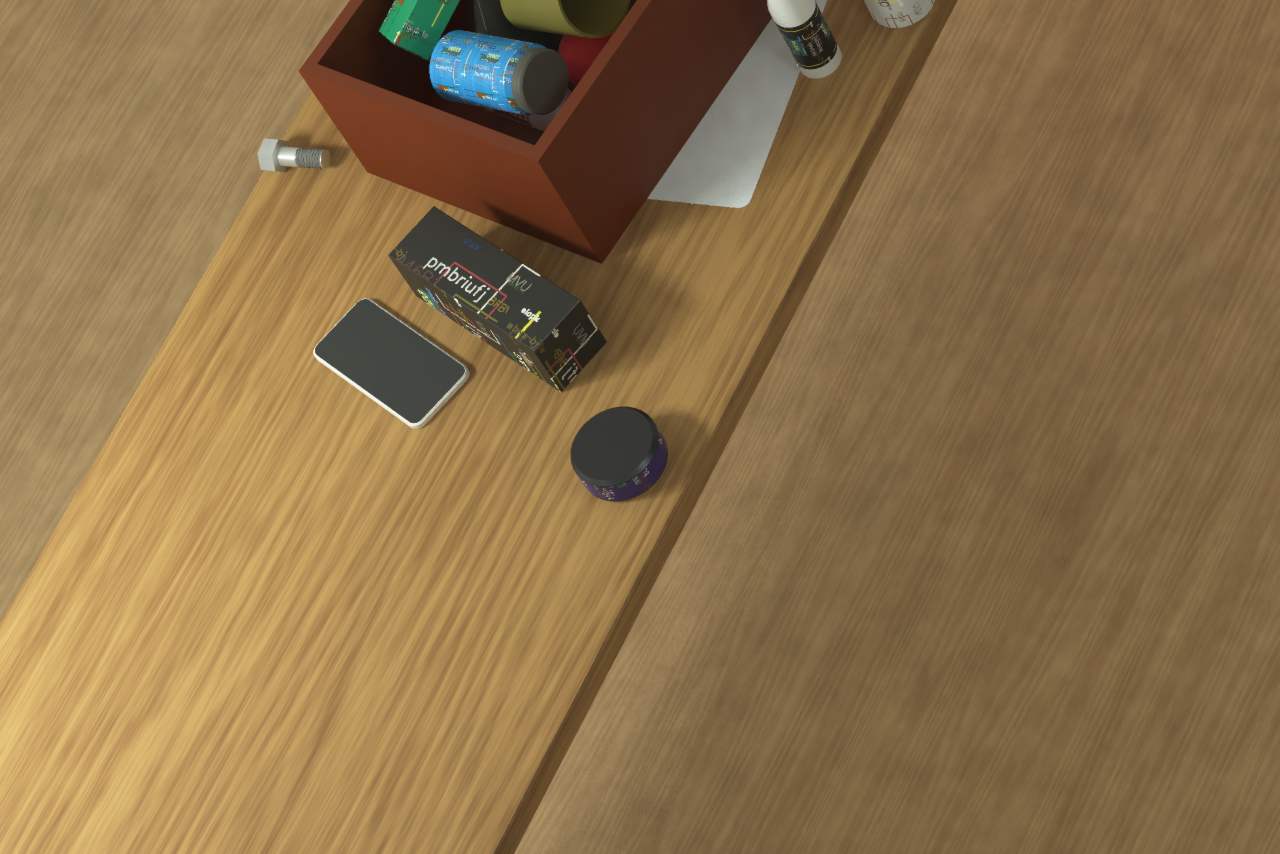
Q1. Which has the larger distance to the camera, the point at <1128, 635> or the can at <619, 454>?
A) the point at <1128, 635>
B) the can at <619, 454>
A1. A) the point at <1128, 635>

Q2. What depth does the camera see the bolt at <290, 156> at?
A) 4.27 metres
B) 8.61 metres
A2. A) 4.27 metres

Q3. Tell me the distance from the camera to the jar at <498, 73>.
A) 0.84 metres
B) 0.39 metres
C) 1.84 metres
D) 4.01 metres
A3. D) 4.01 metres

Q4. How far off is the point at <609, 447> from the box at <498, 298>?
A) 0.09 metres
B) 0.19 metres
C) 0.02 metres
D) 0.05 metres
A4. B) 0.19 metres

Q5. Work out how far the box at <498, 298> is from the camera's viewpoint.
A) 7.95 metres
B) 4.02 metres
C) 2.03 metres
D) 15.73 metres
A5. B) 4.02 metres

